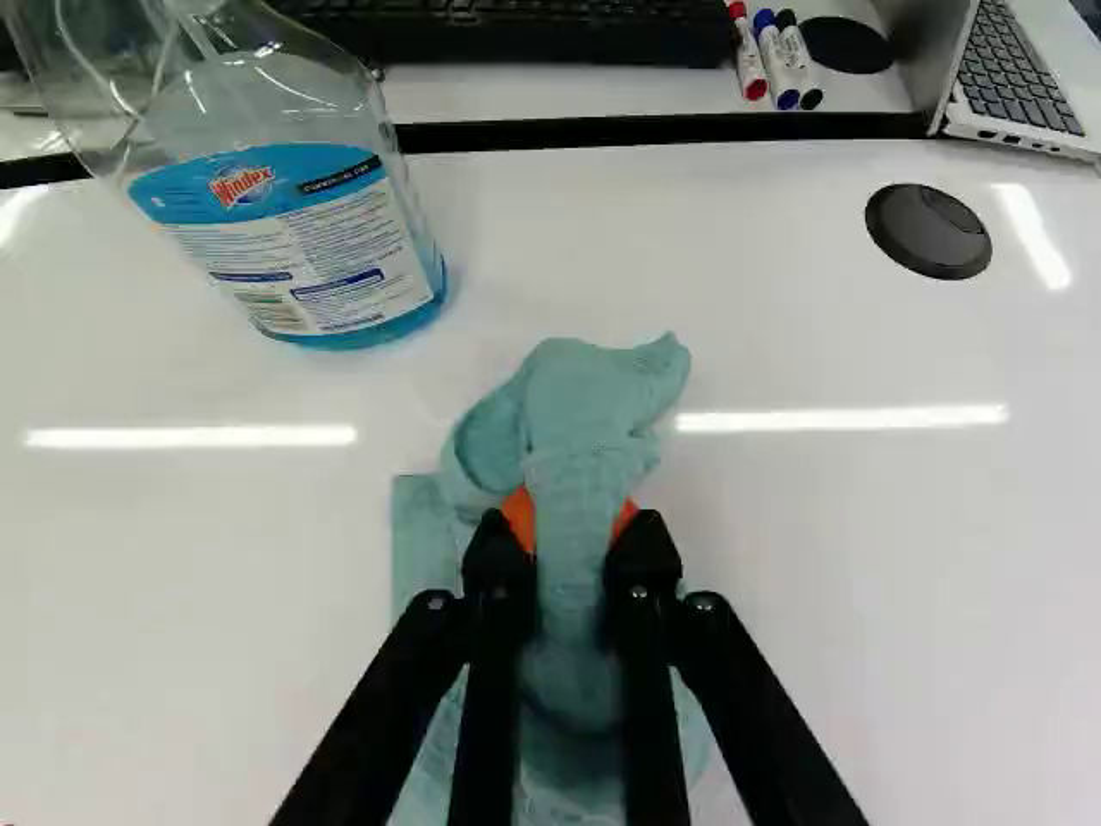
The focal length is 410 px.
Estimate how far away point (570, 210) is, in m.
0.290
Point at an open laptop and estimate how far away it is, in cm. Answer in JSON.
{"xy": [1017, 76], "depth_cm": 33.0}
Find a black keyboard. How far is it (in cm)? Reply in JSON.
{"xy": [516, 26], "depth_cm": 31.9}
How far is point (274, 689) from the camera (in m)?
0.180
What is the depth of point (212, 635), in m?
0.187
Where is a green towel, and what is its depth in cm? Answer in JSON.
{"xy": [594, 413], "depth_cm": 16.1}
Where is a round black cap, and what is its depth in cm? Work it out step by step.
Location: (931, 231)
Edges: (869, 198), (988, 264)
Apparent size = √((988 − 869)² + (264 − 198)²) = 136 px
Physical size ≈ 9.1 cm
Depth = focal length × physical size ÷ apparent size = 410 × 9.1 ÷ 136 = 27.4 cm
